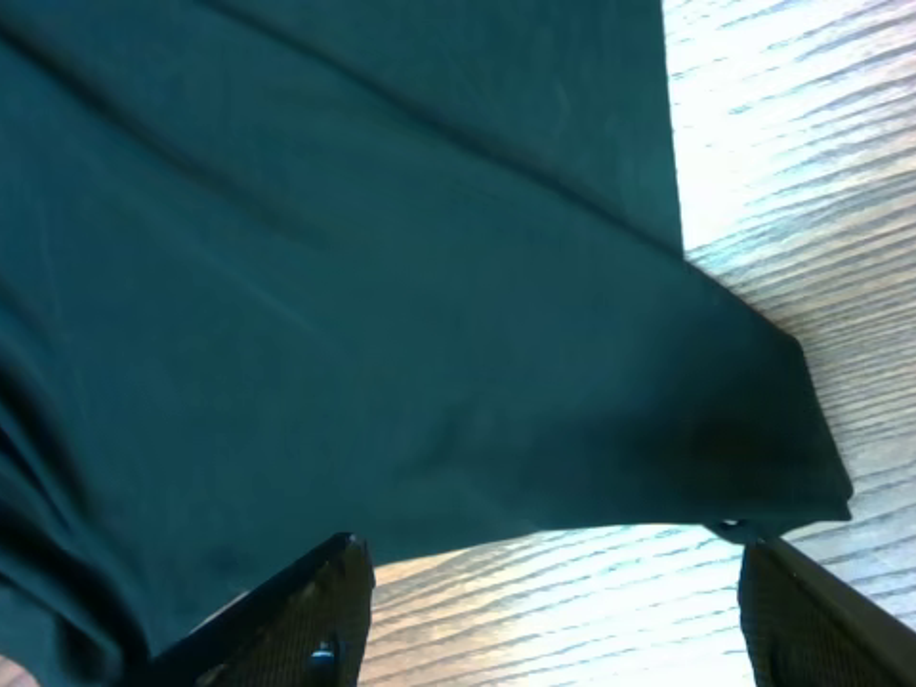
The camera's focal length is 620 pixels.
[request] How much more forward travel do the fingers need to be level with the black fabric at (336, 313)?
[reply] about 17.3 centimeters
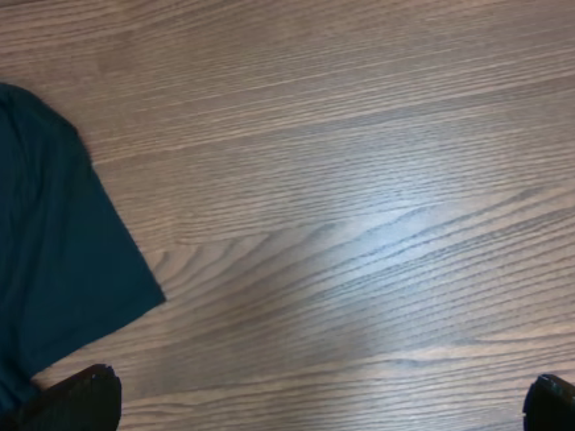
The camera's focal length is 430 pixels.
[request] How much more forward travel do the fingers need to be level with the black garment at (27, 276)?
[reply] about 24.4 centimeters
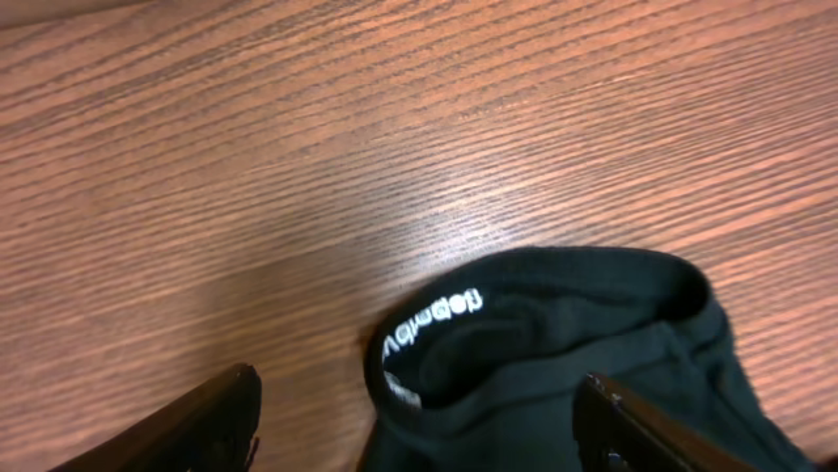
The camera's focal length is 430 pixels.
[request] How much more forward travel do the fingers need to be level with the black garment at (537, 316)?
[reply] about 6.5 centimeters
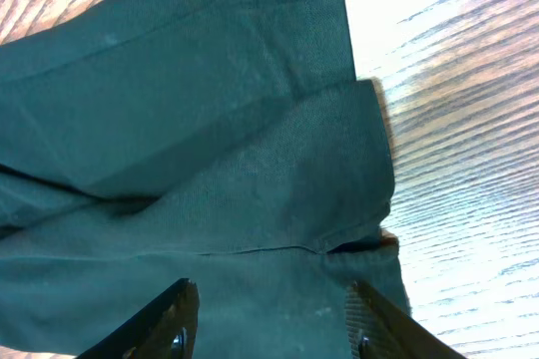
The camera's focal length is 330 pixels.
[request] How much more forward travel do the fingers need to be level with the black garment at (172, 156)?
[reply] about 12.0 centimeters
